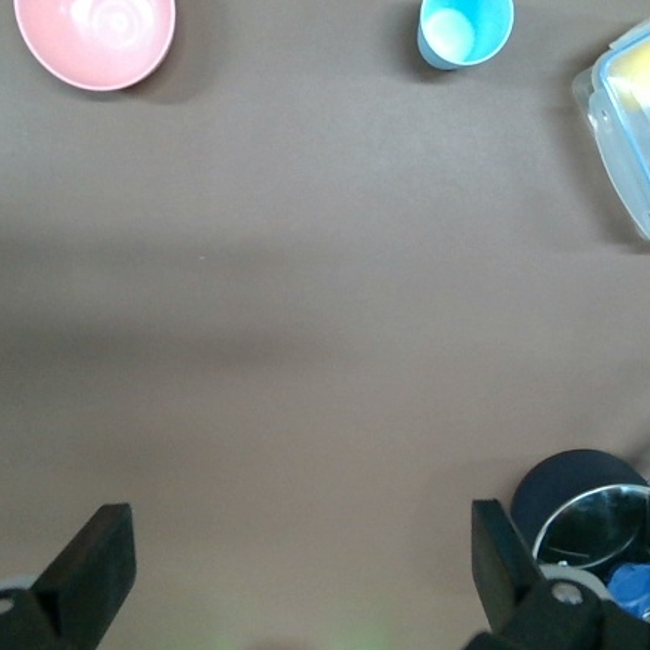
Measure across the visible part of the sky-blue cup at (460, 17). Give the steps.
Real size ≈ 8.1 cm
Endpoints: (420, 17), (512, 17)
Size in the image = 512 - 420 = 92 px
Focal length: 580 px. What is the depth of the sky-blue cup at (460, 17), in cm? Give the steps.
Depth = focal length * real size / size in the image = 580 * 8.1 / 92 = 51.1 cm
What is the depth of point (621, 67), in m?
0.50
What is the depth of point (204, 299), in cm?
59.1
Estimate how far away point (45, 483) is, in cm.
63.2
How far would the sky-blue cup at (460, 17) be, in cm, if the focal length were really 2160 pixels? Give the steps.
Depth = focal length * real size / size in the image = 2160 * 8.1 / 92 = 190.2 cm
